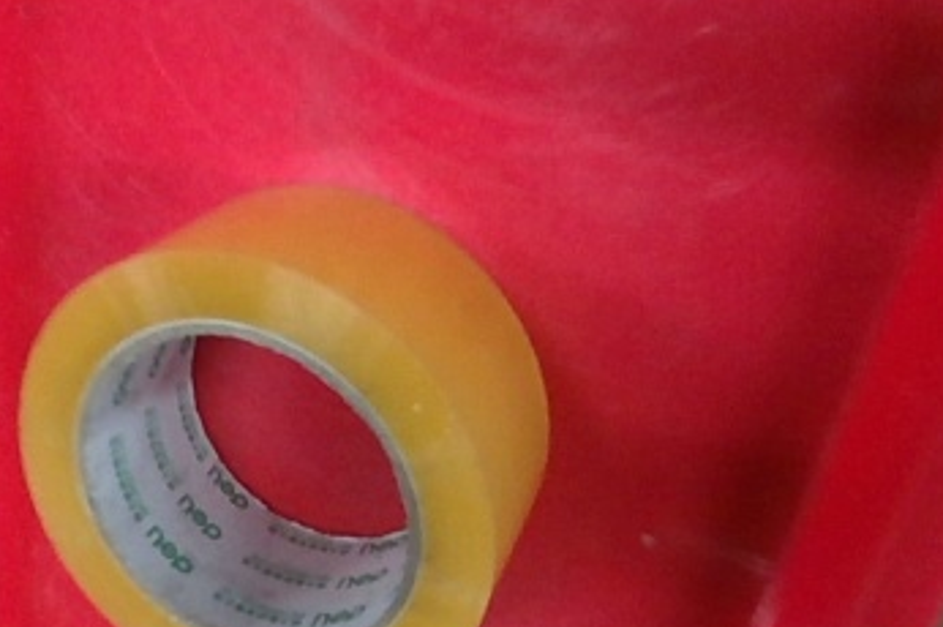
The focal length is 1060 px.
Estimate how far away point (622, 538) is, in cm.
24.9
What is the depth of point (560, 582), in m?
0.260
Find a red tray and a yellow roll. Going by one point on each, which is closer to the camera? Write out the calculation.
Red tray: pixel (791, 85), depth ≈ 19.9 cm
Yellow roll: pixel (282, 617), depth ≈ 25.0 cm
Depths: 19.9 < 25.0
Closer: red tray
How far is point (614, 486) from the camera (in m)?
0.245
